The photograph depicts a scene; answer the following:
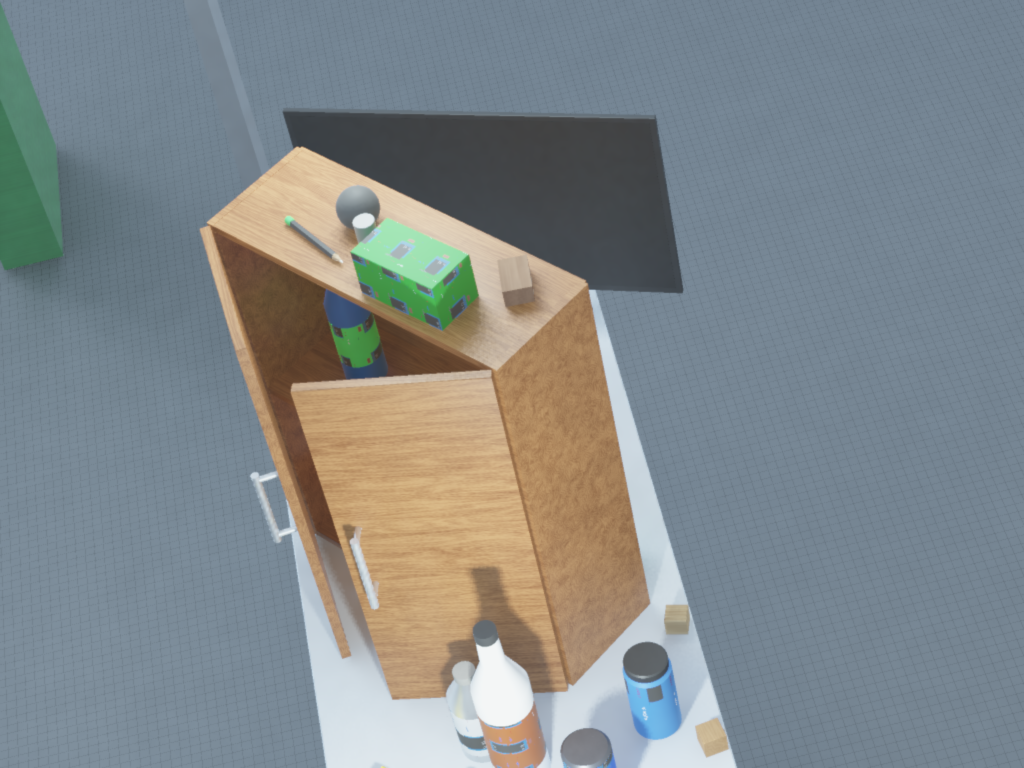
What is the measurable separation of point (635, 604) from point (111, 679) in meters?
1.469

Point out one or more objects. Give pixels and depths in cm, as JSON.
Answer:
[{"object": "block", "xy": [516, 280], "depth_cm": 299.1}, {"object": "bottle", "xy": [355, 338], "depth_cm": 331.2}]

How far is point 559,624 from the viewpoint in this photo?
327.3 cm

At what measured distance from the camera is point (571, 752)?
3141 mm

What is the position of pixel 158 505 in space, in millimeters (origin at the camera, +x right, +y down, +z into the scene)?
(-691, 237, 4828)

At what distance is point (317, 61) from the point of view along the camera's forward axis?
572.9 cm

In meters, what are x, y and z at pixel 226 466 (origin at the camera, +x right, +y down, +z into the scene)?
(-0.563, 0.163, 4.872)

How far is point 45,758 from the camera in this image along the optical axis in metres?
4.440

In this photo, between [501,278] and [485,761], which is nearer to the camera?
[501,278]

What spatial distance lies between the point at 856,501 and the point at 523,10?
5.640 ft

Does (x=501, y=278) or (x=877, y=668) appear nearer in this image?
(x=501, y=278)

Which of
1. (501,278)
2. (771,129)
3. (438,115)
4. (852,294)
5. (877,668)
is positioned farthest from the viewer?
(771,129)

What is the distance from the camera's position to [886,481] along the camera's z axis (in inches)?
179.79

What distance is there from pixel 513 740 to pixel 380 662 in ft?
0.836

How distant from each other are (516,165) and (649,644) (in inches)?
30.13

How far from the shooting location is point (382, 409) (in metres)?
2.972

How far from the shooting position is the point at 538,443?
3059mm

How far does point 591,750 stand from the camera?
10.297 ft
